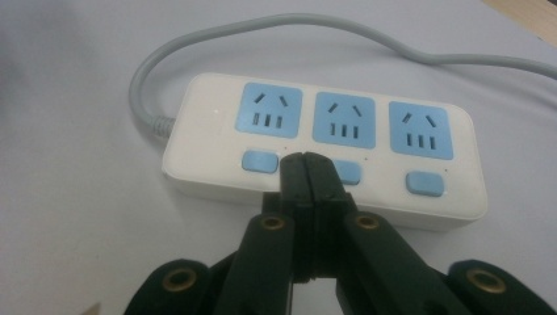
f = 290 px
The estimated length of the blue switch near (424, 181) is 2 centimeters.
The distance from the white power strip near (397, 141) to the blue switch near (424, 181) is 3 centimeters.
